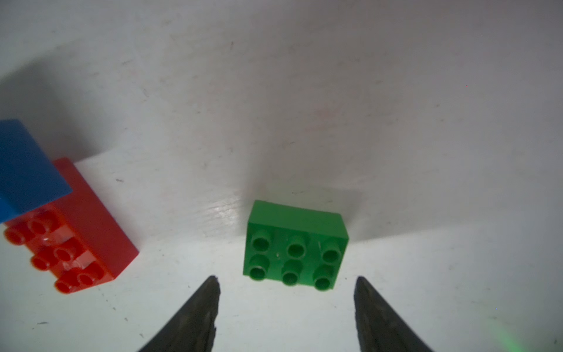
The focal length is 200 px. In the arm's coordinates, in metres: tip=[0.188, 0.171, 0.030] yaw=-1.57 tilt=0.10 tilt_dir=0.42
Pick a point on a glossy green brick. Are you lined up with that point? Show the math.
Glossy green brick: pixel (295, 243)
Going straight down, the gripper lands at: (284, 281)
Error right in the picture: about 0.005 m
Error up in the picture: about 0.022 m
Picture right, in the arm's axes = (cos(yaw), sin(yaw)) = (cos(-1.57), sin(-1.57)) = (0.001, -1.000)
Picture up, in the arm's axes = (-sin(yaw), cos(yaw)) = (1.000, 0.001)
Move = error right * picture right + error up * picture up = 0.005 * (0.001, -1.000) + 0.022 * (1.000, 0.001) = (0.022, -0.005) m
New position = tip + move = (0.188, 0.171) + (0.022, -0.005) = (0.210, 0.166) m
Length of the move = sqrt(0.022^2 + (-0.005)^2) = 0.023 m
Lined up (within 0.02 m)? 0.023 >= 0.02, so no
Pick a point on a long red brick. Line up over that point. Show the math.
Long red brick: pixel (91, 225)
Going straight down, the gripper lands at: (284, 281)
Error right in the picture: about -0.104 m
Error up in the picture: about 0.020 m
Picture right, in the arm's axes = (cos(yaw), sin(yaw)) = (cos(-1.57), sin(-1.57)) = (0.001, -1.000)
Picture up, in the arm's axes = (-sin(yaw), cos(yaw)) = (1.000, 0.001)
Move = error right * picture right + error up * picture up = -0.104 * (0.001, -1.000) + 0.020 * (1.000, 0.001) = (0.020, 0.104) m
New position = tip + move = (0.188, 0.171) + (0.020, 0.104) = (0.208, 0.275) m
Length of the move = sqrt(0.020^2 + 0.104^2) = 0.106 m
Already lined up (within 0.02 m)? 0.106 >= 0.02, so no
